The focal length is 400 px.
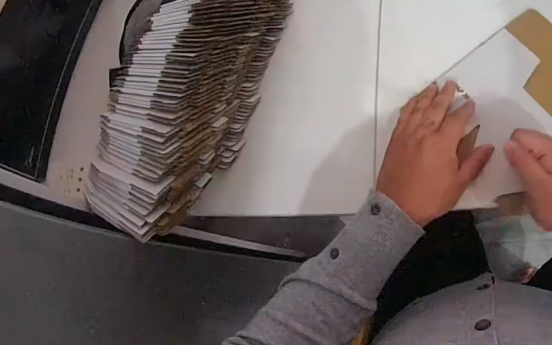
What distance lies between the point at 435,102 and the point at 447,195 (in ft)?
0.405

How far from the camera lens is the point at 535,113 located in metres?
0.429

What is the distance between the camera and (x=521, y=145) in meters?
0.358

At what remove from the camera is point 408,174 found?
428 millimetres

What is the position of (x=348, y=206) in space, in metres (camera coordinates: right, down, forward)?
(0.092, 0.043, 0.508)

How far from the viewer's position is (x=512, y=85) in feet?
1.469

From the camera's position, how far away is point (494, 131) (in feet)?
1.458

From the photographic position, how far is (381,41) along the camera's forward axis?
556mm

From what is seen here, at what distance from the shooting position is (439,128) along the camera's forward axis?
438 mm

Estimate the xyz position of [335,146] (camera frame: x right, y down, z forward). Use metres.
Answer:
(0.081, -0.035, 0.543)

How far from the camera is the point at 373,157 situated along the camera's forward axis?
517 millimetres

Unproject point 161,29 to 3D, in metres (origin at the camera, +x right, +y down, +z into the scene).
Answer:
(-0.184, -0.196, 0.551)

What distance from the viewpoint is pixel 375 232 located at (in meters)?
0.422
